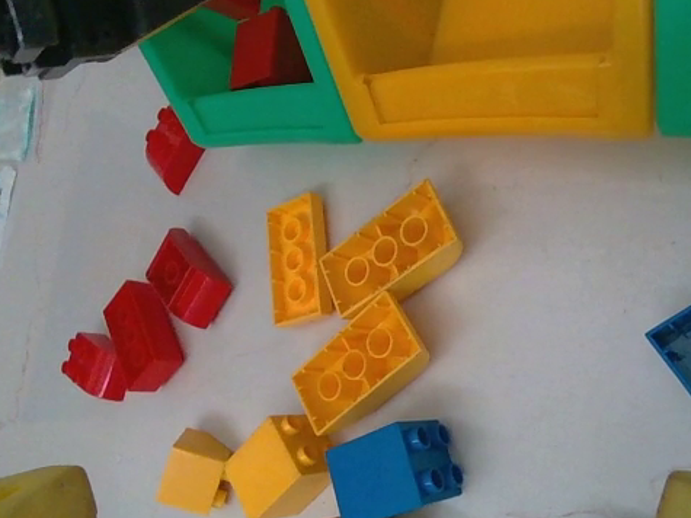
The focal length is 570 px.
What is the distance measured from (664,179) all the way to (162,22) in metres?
0.182

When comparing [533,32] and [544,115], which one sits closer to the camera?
[544,115]

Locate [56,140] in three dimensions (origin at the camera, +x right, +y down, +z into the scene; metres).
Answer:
(-0.255, -0.104, 0.519)

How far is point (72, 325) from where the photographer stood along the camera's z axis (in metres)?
0.441

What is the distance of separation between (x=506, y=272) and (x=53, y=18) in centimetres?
17.8

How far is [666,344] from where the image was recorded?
0.177m

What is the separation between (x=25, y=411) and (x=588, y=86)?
1.548 feet

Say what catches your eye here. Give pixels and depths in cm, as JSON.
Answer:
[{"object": "blue brick", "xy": [396, 475], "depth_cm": 20.8}]

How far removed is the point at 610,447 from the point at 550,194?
0.322 feet

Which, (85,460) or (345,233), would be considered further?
(85,460)

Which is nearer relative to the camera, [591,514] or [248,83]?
[591,514]

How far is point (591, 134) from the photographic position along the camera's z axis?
192 mm

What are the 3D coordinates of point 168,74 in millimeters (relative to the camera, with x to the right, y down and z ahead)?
(-92, -95, 306)

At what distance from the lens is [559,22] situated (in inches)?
9.24

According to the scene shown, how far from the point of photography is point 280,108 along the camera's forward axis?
0.277 metres

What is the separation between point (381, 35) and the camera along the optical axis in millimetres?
242

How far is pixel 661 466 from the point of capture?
7.16 inches

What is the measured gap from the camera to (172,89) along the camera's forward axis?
310 millimetres
